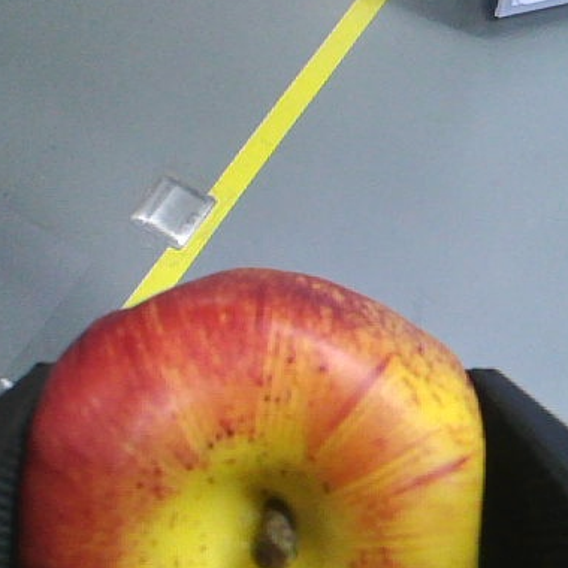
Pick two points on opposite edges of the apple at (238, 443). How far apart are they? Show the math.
Actual span ≈ 6.4 cm
Edges: (27, 443), (482, 443)
Apparent span = 482 − 27 = 455 px
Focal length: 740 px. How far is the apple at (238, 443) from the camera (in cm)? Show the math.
Depth = focal length × actual span / apparent span = 740 × 6.4 / 455 = 10.4 cm
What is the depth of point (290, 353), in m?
0.102
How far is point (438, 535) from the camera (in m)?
0.099
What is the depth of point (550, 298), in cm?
115.0
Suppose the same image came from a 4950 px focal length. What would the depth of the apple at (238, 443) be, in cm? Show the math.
Depth = focal length × actual span / apparent span = 4950 × 6.4 / 455 = 69.6 cm
